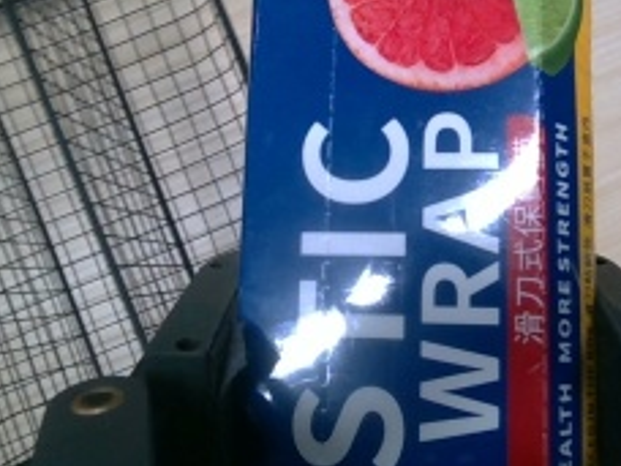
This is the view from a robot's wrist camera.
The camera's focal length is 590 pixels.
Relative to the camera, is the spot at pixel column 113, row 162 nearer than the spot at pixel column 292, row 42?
Nope
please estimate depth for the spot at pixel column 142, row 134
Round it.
14 inches
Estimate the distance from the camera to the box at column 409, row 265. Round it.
3 inches
